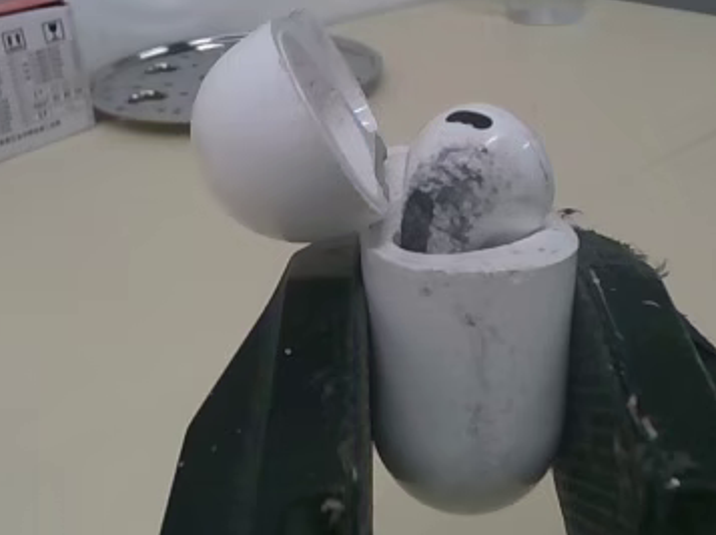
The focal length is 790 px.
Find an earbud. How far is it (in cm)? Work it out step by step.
Pixel: (480, 175)
Edges: (406, 179), (552, 179)
Size in pixels = 552 - 406 = 146 px
Real size ~ 1.4 cm
Depth = focal length * real size / size in pixels = 790 * 1.4 / 146 = 7.6 cm
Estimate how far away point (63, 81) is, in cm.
54.6
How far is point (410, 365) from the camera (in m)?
0.073
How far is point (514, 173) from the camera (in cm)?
7.3
